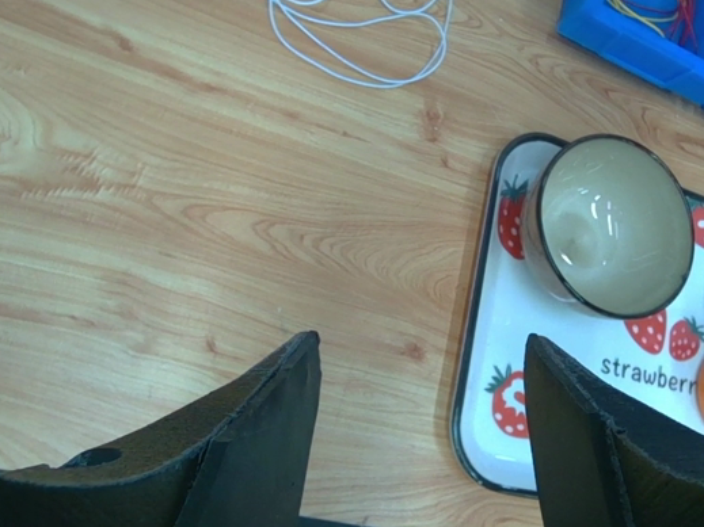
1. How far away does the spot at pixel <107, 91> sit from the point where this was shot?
about 38.2 cm
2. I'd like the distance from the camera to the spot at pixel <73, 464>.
about 7.8 cm
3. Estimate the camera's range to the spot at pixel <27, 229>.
about 35.7 cm
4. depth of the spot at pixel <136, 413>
about 35.2 cm
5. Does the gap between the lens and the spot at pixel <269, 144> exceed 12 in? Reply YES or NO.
YES
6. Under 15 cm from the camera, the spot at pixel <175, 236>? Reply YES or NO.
NO
